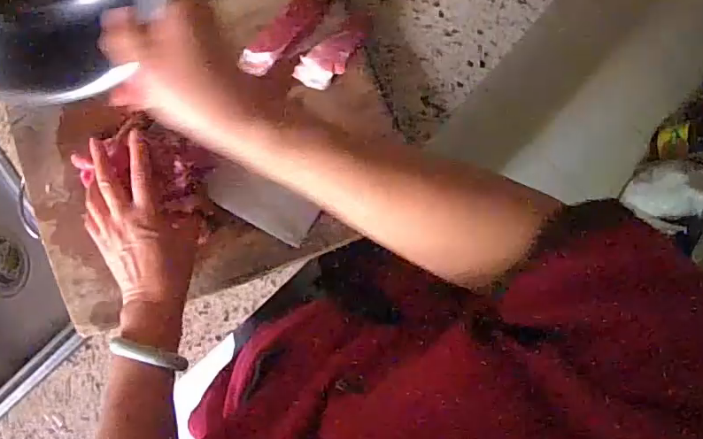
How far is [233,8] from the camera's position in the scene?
51.0cm

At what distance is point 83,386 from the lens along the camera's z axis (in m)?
0.535

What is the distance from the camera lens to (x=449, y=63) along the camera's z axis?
0.594 meters

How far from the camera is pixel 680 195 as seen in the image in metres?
1.091

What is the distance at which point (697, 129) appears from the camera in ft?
3.909

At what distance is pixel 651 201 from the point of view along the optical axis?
1176 millimetres

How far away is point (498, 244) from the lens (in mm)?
318
